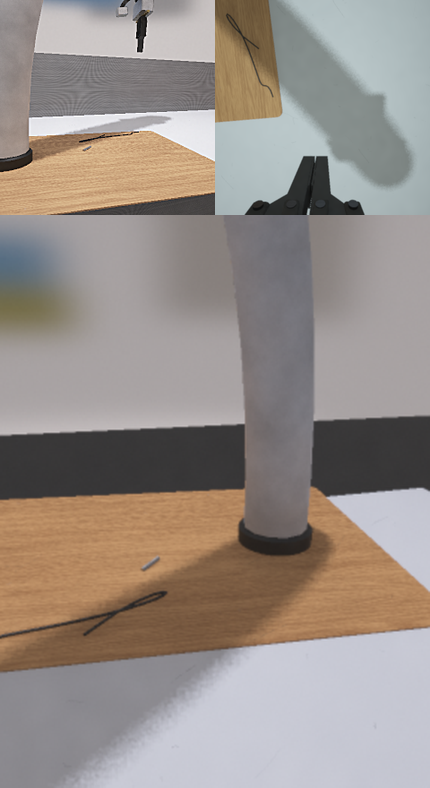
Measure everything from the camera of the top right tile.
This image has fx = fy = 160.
which is deeper point (225, 213) or point (401, 29) Point (225, 213).
depth from camera for point (250, 97)
Roughly is fine. Say it as you would aloud. Thirty-eight centimetres.
how far away is point (318, 79) from the camera in this shot
Roughly is fine. Say it as you would aloud. Thirty-seven centimetres.
What's the distance to point (292, 23) from the camera position? Roughly is fine. Say it as you would aloud. Thirty-six centimetres.
